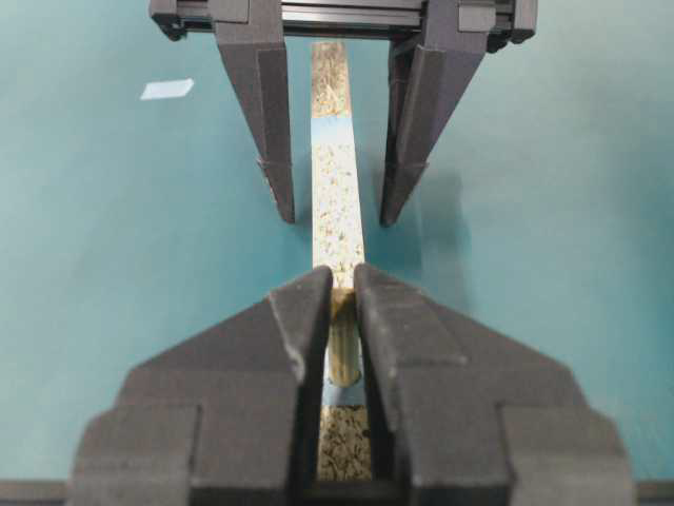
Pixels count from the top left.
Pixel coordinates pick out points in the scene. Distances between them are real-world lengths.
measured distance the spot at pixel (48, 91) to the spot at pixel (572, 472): 38.2 centimetres.
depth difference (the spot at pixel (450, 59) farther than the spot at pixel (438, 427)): 18.1 centimetres.
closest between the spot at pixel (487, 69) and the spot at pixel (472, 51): The spot at pixel (472, 51).
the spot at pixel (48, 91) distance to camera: 38.7 centimetres.
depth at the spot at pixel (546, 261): 28.2 centimetres.
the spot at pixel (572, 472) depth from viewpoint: 7.7 centimetres.
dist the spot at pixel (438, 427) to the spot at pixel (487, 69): 34.9 centimetres.
